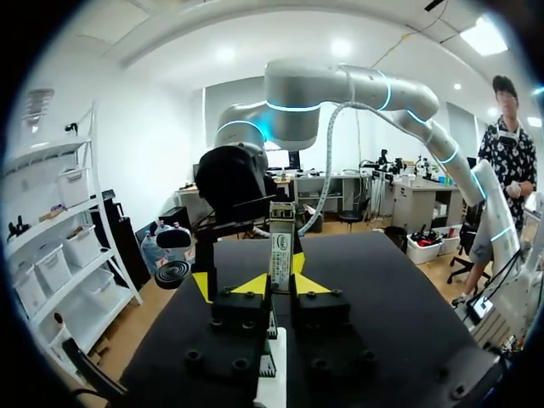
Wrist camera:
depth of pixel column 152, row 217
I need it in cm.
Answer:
198.1 cm
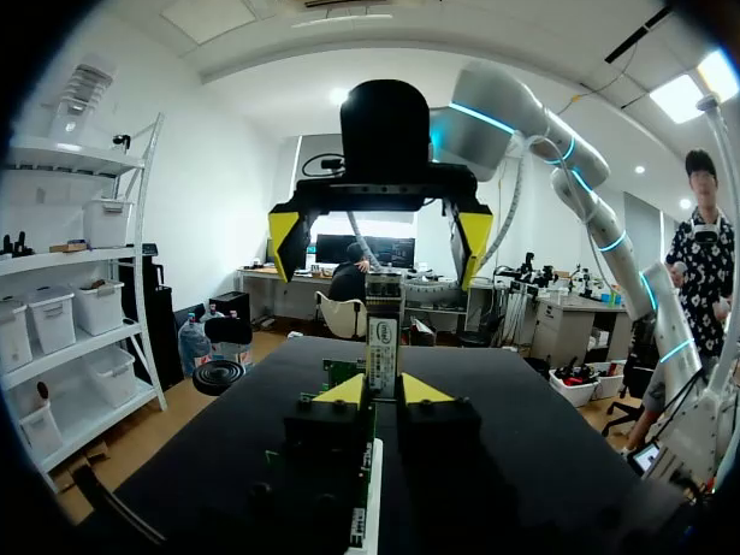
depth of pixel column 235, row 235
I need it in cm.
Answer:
255.4 cm
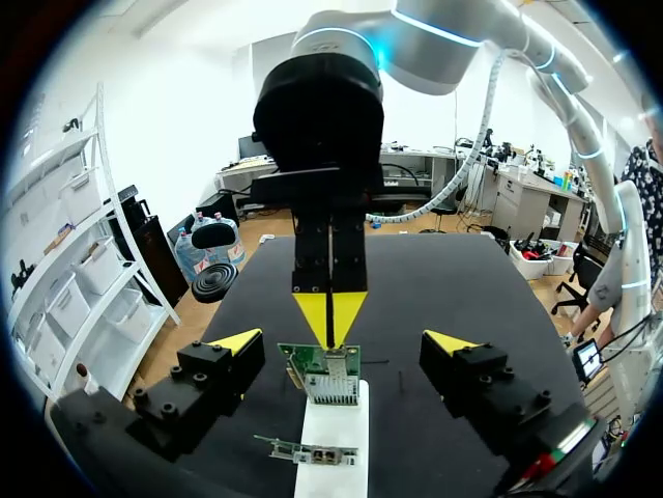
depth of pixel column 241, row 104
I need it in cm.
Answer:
237.6 cm
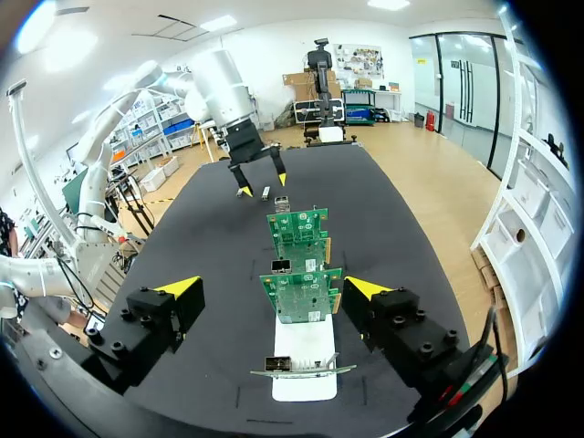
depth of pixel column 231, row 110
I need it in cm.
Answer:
36.0 cm
